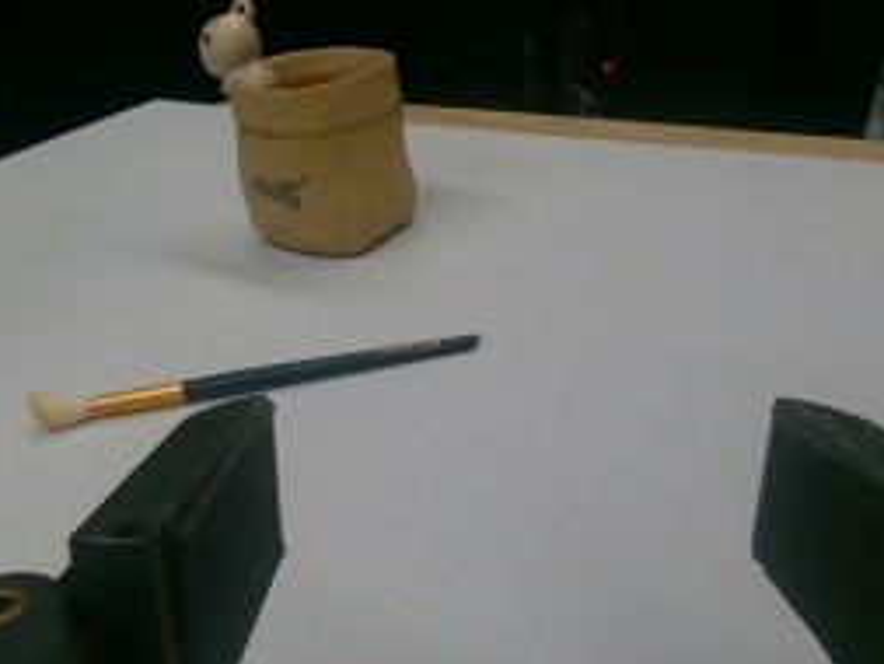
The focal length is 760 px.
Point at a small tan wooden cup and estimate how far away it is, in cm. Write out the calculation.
Pixel: (323, 152)
Edges: (239, 164), (402, 143)
Apparent size = sqrt((402 - 239)^2 + (164 - 143)^2) = 164 px
Actual size: about 7.6 cm
Depth = focal length * actual size / apparent size = 760 * 7.6 / 164 = 35.2 cm
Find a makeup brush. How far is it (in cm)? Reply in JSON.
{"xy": [61, 410], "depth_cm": 26.7}
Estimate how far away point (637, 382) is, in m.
0.251
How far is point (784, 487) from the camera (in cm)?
9.2
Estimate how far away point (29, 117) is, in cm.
69.9
